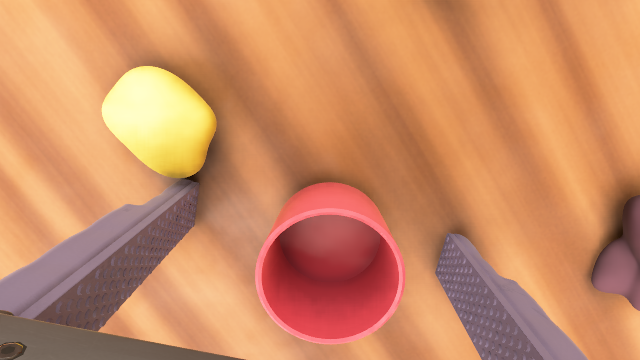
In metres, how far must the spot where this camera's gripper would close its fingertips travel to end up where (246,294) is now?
0.056

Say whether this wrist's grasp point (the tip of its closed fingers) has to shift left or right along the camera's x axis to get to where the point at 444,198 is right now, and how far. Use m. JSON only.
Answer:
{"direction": "right", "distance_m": 0.063}

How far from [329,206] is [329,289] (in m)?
0.066

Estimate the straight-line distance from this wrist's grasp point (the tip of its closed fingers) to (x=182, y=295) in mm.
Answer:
85

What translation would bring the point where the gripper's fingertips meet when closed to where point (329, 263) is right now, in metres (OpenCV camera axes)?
(0.005, 0.018, -0.002)

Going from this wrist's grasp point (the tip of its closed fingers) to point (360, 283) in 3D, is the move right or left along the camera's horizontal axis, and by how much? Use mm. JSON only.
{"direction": "right", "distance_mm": 20}

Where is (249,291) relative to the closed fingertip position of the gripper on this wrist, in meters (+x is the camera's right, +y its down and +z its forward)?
(-0.039, 0.035, 0.010)

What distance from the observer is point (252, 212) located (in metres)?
0.205

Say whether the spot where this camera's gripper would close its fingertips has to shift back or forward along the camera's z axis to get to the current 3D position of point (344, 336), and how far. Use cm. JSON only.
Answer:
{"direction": "back", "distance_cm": 4.1}

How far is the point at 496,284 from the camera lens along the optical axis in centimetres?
15.4

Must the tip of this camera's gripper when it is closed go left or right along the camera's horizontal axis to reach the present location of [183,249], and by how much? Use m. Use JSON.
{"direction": "left", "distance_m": 0.073}

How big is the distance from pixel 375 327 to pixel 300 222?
0.063 meters

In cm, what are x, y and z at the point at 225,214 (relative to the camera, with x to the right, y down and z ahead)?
(-4.9, 1.8, 20.6)

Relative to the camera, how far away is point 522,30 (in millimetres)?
180

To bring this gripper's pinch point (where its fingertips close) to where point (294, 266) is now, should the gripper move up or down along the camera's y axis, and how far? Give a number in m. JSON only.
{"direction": "down", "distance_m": 0.019}

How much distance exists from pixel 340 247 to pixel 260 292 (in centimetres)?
5.6

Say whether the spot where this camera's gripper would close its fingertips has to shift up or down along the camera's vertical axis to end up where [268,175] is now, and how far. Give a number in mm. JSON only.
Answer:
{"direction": "up", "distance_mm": 28}

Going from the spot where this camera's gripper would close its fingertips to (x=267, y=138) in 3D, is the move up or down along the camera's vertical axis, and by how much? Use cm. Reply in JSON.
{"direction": "up", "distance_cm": 4.6}

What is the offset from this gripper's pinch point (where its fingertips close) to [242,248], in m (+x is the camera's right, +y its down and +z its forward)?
(-0.041, 0.011, 0.004)

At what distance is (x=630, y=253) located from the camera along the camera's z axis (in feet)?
0.630
